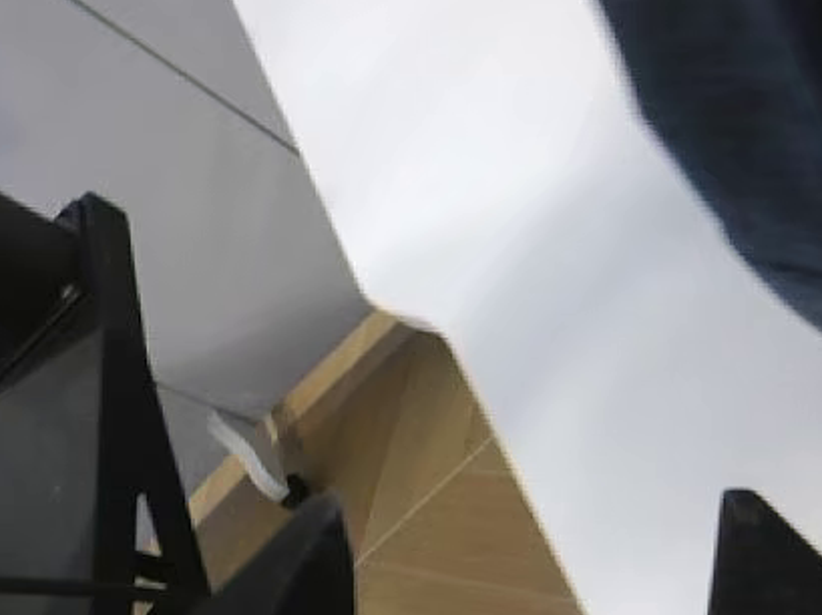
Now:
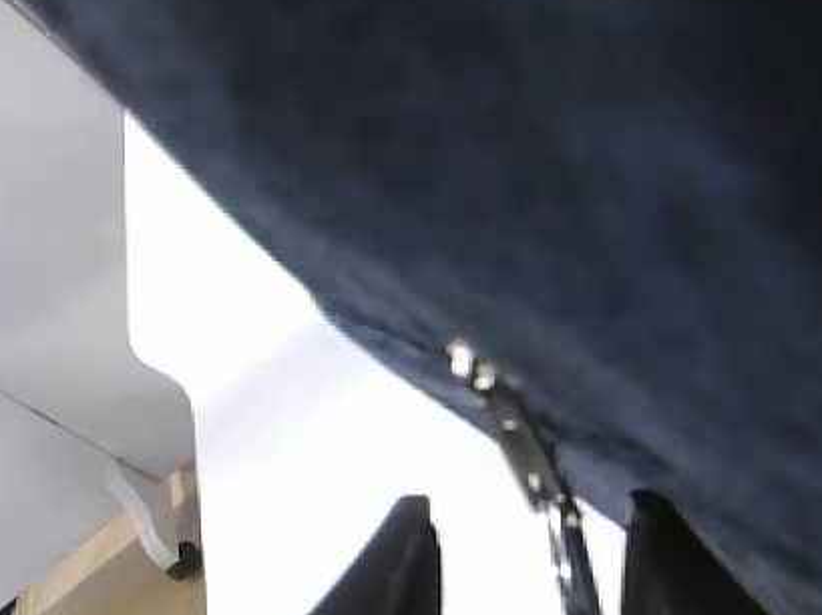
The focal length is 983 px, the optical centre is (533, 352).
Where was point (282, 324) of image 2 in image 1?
[506, 268]
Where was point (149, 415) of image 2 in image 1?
[240, 362]
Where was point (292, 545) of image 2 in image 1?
[577, 436]
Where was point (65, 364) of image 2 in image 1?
[158, 327]
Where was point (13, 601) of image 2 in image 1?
hidden
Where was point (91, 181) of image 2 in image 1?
[159, 152]
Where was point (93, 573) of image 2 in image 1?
[210, 515]
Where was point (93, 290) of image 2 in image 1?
[174, 254]
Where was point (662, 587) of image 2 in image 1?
on the gripper
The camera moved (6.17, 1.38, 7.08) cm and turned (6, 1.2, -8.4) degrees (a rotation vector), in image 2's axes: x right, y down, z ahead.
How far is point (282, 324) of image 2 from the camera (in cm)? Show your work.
Same point in image 1: (506, 268)
Lens distortion: small
Without the rotation = (506, 268) rotated by (-6, -1.2, 8.4) degrees = (491, 366)
Parallax in x = 491 − 282 = 209 px
Pixels from centre = 491 − 533 = -42 px
Depth = (focal length × move right − pixels from centre × move ahead) / parallax = (983 × 6.17 − (-42) × 7.08) / 209 = (6065.11 − (-297.36)) / 209 = 6362.47 / 209 = 30.4 cm
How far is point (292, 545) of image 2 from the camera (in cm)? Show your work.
Same point in image 1: (577, 436)
Lens distortion: small
Without the rotation = (577, 436) rotated by (-6, -1.2, 8.4) degrees = (536, 545)
Parallax in x = 536 − 292 = 244 px
Pixels from centre = 536 − 533 = 3 px
Depth = (focal length × move right − pixels from centre × move ahead) / parallax = (983 × 6.17 − 3 × 7.08) / 244 = (6065.11 − 21.24) / 244 = 6043.87 / 244 = 24.8 cm
